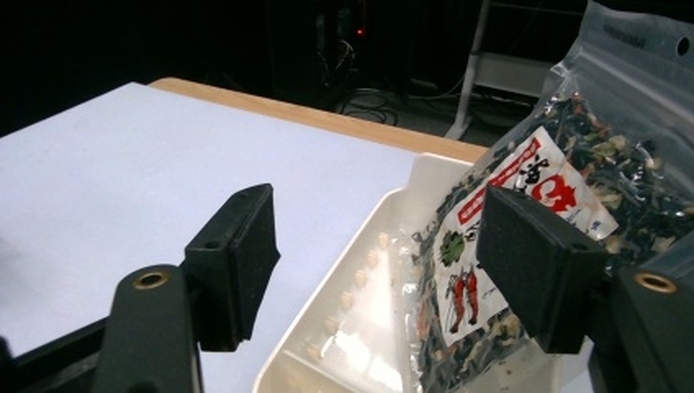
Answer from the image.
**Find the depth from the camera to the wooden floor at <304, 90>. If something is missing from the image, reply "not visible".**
not visible

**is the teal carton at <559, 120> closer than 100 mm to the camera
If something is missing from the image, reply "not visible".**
not visible

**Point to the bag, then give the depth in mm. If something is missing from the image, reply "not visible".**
<573, 179>, 182 mm

